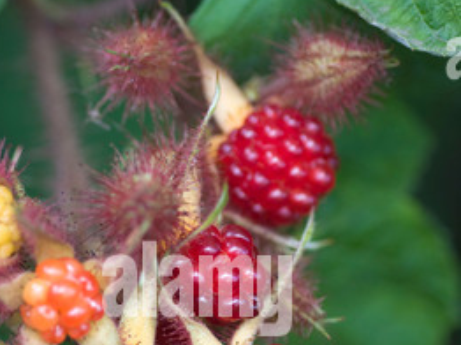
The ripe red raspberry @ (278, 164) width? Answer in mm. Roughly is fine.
14
